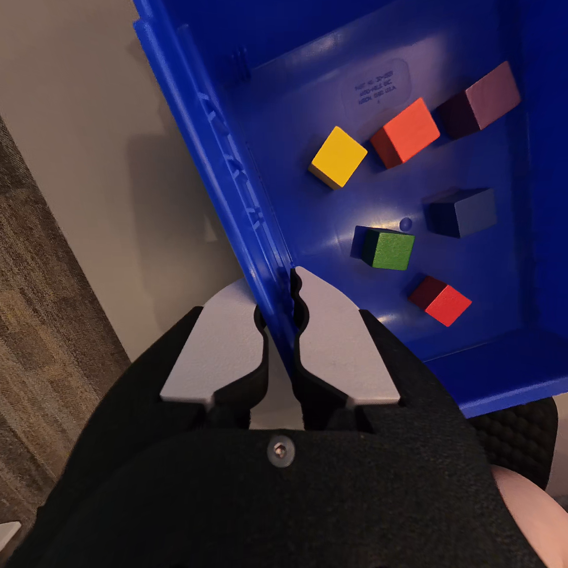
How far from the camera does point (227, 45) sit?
0.126m

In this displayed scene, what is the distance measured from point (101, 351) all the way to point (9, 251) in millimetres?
507

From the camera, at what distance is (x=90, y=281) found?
0.650ft

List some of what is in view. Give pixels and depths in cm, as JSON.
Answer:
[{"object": "blue bin", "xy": [215, 129], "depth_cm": 10.1}]

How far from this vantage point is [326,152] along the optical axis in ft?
0.485

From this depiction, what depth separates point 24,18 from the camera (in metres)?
0.146

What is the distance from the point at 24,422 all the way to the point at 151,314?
5.407 ft

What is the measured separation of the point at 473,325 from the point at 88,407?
1.550m

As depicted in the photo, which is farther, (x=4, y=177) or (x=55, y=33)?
(x=4, y=177)

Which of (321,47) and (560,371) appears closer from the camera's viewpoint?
(321,47)

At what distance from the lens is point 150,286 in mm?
200

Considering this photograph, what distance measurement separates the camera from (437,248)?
0.618 feet

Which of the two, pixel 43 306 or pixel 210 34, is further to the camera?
pixel 43 306

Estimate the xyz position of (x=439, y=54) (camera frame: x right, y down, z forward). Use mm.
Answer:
(99, -147, 153)

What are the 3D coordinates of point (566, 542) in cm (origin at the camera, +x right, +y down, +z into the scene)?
(23.2, 21.2, 19.6)

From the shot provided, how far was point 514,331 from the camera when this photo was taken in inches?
8.20

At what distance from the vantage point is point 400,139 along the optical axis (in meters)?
0.146

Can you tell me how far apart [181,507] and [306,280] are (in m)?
0.087
